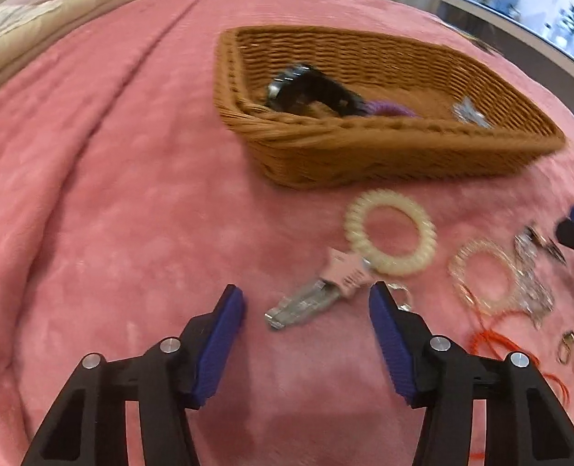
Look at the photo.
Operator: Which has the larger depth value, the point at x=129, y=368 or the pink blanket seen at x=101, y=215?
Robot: The pink blanket seen at x=101, y=215 is farther.
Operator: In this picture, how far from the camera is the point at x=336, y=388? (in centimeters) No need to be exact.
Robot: The camera is 10 cm from the point at x=336, y=388.
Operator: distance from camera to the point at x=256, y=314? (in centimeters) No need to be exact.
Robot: Around 12 cm.
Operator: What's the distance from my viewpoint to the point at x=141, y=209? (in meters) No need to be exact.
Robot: 0.15 m from the camera.
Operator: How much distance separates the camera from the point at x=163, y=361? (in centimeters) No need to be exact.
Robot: Maybe 7 cm.
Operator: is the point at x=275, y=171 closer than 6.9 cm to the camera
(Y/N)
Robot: N
